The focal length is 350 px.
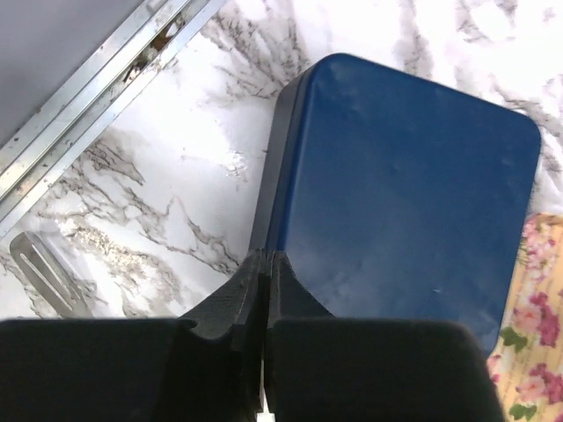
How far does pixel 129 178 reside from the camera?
23.4 cm

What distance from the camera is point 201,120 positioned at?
24.0cm

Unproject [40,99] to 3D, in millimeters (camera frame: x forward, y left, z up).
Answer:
(234, 168, 79)

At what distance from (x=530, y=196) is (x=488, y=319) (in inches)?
3.70

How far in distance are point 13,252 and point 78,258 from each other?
36mm

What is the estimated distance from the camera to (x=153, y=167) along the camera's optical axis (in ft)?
0.78

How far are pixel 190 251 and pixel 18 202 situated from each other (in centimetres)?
11.5

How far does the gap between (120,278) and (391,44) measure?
0.27 m

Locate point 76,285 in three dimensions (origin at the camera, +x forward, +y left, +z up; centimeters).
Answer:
(23.5, 14.3, -4.8)

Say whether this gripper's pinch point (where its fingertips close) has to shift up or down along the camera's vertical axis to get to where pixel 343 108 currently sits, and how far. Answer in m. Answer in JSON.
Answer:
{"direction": "up", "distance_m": 0.079}

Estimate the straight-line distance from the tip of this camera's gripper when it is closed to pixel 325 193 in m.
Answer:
0.07

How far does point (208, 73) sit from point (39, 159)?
0.426 feet

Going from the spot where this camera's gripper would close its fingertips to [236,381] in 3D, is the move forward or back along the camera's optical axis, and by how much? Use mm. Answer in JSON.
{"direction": "back", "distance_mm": 91}

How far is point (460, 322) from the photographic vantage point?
24.3cm

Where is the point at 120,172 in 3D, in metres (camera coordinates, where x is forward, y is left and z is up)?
(0.232, 0.111, 0.029)

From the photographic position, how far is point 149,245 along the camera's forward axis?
24.3 cm

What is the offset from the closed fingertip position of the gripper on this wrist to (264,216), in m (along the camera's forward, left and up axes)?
(0.078, 0.006, 0.018)

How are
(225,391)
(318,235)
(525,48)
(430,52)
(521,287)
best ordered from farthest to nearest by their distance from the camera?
1. (521,287)
2. (525,48)
3. (430,52)
4. (318,235)
5. (225,391)

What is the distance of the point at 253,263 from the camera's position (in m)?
0.12

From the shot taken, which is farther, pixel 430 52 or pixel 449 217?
pixel 430 52

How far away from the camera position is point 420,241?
0.736ft

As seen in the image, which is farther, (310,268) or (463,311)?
(463,311)

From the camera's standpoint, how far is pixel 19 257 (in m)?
0.22

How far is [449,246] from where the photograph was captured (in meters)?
0.23

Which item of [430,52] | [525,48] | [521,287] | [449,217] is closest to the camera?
[449,217]

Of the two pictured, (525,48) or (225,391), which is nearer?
(225,391)

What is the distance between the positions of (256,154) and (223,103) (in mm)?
42
